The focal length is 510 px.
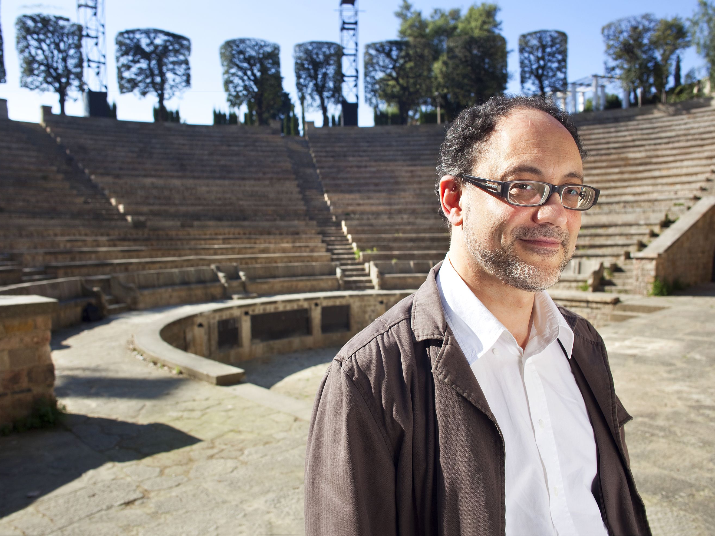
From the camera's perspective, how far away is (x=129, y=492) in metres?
3.25

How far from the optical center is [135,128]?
935 inches

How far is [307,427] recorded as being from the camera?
4370 millimetres

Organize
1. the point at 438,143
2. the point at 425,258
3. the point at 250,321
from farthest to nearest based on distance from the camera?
1. the point at 438,143
2. the point at 425,258
3. the point at 250,321

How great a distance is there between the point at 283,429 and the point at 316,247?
40.5 ft

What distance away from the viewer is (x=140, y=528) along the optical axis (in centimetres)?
285

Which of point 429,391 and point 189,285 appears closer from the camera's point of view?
point 429,391

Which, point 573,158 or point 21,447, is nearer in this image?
point 573,158

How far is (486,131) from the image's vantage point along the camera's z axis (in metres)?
1.41

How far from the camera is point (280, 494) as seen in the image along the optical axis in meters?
3.21

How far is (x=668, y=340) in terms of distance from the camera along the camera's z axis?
7.72m

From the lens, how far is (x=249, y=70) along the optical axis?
1235 inches

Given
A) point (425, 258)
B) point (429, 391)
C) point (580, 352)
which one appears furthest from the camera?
point (425, 258)

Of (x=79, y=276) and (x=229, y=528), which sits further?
(x=79, y=276)

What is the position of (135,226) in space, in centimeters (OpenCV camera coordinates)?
(-667, -126, 1544)

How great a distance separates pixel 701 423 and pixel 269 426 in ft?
12.6

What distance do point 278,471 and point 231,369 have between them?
2.52m

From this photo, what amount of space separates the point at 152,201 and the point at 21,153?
209 inches

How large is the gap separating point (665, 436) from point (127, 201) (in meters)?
16.7

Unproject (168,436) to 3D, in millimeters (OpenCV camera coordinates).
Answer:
(-1535, 1369, 4172)

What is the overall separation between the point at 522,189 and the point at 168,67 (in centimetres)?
3229

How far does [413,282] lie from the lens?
14.6m

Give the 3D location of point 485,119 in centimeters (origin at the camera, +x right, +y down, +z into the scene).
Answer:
(35, -41, 141)
